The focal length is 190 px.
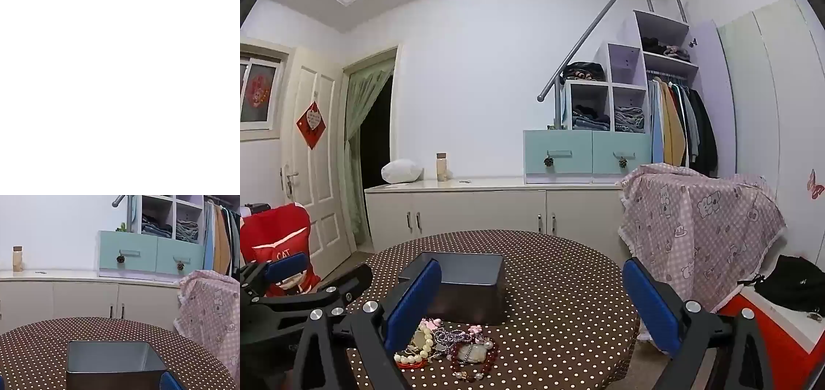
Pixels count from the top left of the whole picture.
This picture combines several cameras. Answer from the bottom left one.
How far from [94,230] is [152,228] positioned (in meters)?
0.488

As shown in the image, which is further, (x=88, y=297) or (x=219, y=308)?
(x=88, y=297)

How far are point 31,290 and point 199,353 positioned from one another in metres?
0.928

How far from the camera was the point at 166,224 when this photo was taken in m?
1.284

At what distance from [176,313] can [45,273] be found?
894 mm

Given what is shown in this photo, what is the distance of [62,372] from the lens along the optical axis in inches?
12.30

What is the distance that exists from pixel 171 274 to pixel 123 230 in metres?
0.437

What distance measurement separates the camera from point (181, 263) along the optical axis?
1257mm

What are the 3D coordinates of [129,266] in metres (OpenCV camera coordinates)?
(0.062, -0.159, 1.213)

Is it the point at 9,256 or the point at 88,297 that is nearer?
the point at 88,297

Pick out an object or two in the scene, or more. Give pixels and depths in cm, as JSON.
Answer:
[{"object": "round table", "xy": [25, 351], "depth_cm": 36.5}]

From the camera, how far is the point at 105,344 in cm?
31.4

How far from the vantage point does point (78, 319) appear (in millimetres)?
586

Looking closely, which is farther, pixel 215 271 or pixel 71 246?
pixel 71 246

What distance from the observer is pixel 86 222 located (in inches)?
56.94

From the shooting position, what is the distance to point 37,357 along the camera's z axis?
1.142 feet

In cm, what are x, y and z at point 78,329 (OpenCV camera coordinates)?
(-11.0, 10.1, 51.2)

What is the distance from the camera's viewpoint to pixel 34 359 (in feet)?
1.110
